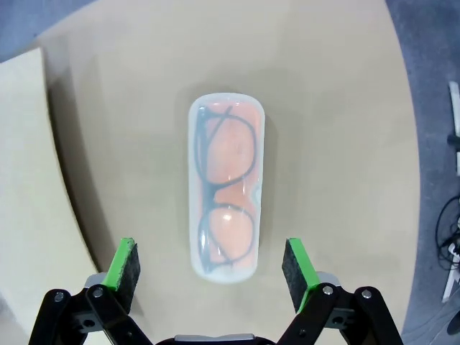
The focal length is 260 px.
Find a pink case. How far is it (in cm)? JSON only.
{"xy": [226, 187], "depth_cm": 23.5}
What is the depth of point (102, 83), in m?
0.225
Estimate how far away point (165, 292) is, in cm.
27.0
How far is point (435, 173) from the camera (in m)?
1.031
